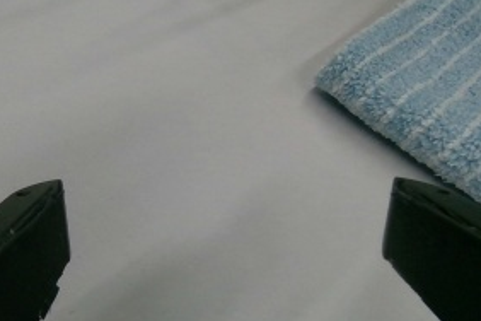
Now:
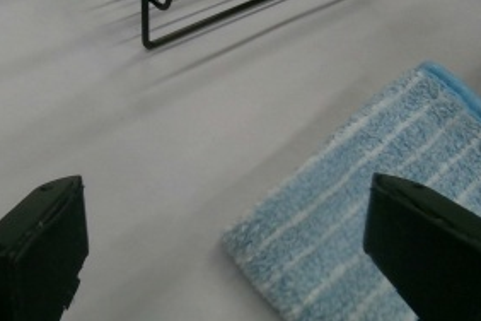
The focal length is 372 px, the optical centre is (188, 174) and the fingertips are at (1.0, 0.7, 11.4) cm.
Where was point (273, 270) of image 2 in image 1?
[367, 86]
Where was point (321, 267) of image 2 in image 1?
[405, 83]
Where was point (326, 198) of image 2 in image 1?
[399, 43]
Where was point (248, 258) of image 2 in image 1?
[344, 82]
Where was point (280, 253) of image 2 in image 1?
[371, 73]
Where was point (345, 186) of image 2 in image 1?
[412, 38]
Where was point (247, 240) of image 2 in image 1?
[343, 67]
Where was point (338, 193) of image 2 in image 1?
[407, 41]
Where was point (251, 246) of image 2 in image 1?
[347, 72]
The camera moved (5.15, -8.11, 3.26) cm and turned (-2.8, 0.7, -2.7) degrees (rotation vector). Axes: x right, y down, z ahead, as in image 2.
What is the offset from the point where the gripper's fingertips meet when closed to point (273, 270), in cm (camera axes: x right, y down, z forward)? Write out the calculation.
Match in image 1: (367, 86)
Lens distortion: small
Corrected for the turn = (367, 86) rotated by (2.8, -0.7, 2.7) degrees = (368, 76)
Shift in y = 76 − 270 = -194 px
Pixels from centre = 76 − 174 = -98 px
Depth = (focal length × move down − pixels from centre × move ahead) / shift = (372 × (-8.11) − (-98) × 3.26) / (-194) = (-3016.92 − (-319.48)) / (-194) = -2697.44 / (-194) = 13.9 cm
Right of the camera = (x − centre x) × depth / focal length = (273 − 188) × 13.9 / 372 = 3.2 cm
Down from the camera = (y − centre y) × depth / focal length = (270 − 174) × 13.9 / 372 = 3.6 cm
Offset = (right, down, depth) − fingertips = (3.2, 3.6, 13.9) − (1.0, 0.7, 11.4) = (2.2, 2.9, 2.5) cm
Between the fingers? no
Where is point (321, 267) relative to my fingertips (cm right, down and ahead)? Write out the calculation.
Match in image 1: (405, 83)
Lens distortion: small
Corrected for the turn = (405, 83) rotated by (2.8, -0.7, 2.7) degrees = (406, 75)
Shift in y = 75 − 267 = -192 px
Pixels from centre = 75 − 174 = -99 px
Depth = (focal length × move down − pixels from centre × move ahead) / shift = (372 × (-8.11) − (-99) × 3.26) / (-192) = (-3016.92 − (-322.74)) / (-192) = -2694.18 / (-192) = 14.0 cm
Right of the camera = (x − centre x) × depth / focal length = (321 − 188) × 14.0 / 372 = 5.0 cm
Down from the camera = (y − centre y) × depth / focal length = (267 − 174) × 14.0 / 372 = 3.5 cm
Offset = (right, down, depth) − fingertips = (5.0, 3.5, 14.0) − (1.0, 0.7, 11.4) = (4.0, 2.8, 2.6) cm
Between the fingers? no
